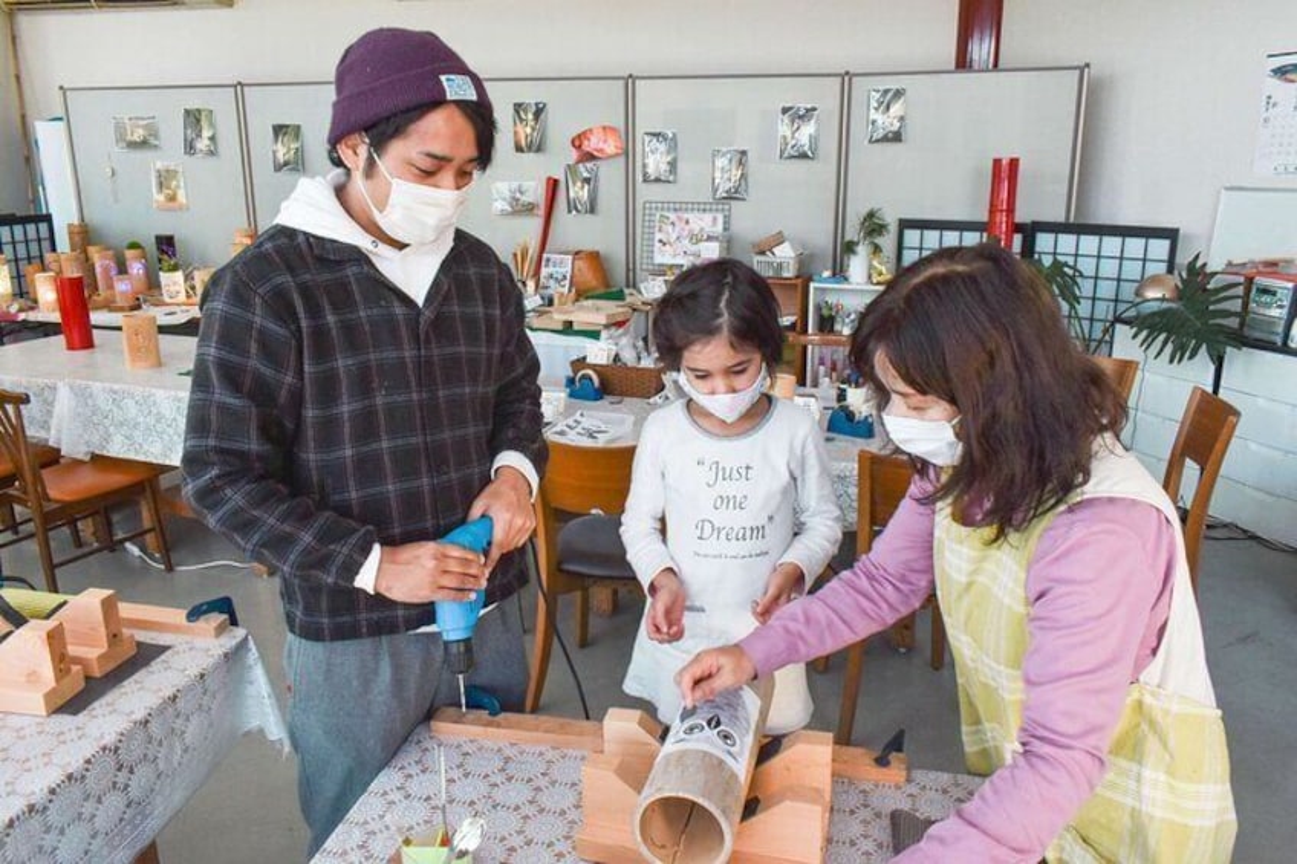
Query: How far into the scene is the blue power drill at pixel (462, 609), counting from the camera?
a: 2.53 m
b: 1.39 m
Result: b
Query: check: width of the bamboo lantern with holes at pixel (702, 779) < 0.2 m?
a: Yes
b: No
Result: a
Query: please estimate depth for the bamboo lantern with holes at pixel (702, 779)
a: 1.15 m
b: 0.54 m
c: 0.37 m
d: 0.79 m
Result: a
